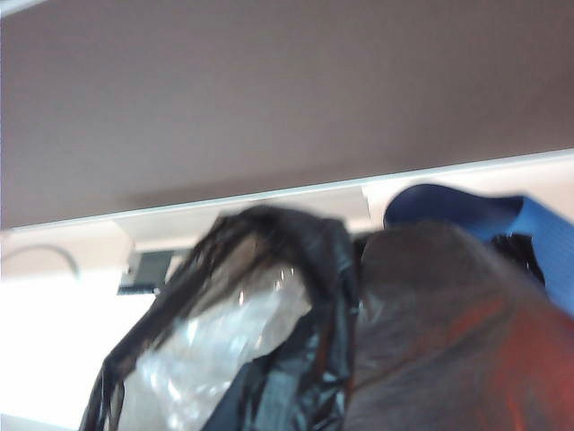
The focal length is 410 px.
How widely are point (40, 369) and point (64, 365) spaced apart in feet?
0.14

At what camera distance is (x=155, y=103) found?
1.419 feet

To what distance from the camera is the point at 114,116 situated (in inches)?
17.92

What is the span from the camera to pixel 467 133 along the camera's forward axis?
426 millimetres

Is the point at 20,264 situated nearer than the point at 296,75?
No

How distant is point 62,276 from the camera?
2.201 ft

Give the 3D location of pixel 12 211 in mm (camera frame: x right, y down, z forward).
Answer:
(-461, -5, 673)

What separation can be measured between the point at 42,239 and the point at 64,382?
11.95 inches

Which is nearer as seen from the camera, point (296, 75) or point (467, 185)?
point (296, 75)

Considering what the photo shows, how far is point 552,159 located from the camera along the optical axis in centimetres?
44.6

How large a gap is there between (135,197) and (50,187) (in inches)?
4.91

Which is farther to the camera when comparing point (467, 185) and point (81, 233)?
point (81, 233)

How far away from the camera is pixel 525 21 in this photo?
0.32 metres

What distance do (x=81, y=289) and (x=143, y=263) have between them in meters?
0.11

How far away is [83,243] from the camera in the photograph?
69.5cm

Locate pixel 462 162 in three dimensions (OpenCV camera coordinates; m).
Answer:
(0.194, -0.058, 0.466)

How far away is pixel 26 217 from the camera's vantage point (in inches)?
27.07

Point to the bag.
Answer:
(296,297)
